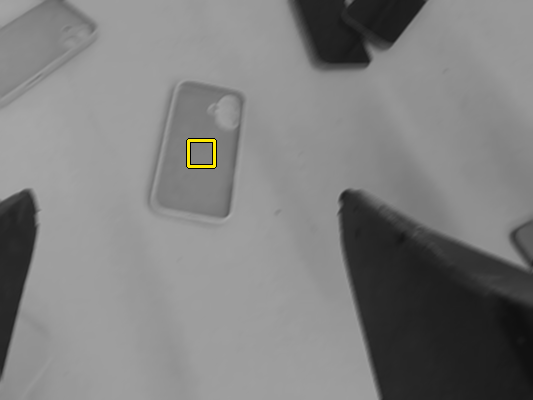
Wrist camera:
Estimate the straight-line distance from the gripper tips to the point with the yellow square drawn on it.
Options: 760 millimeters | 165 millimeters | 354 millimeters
354 millimeters
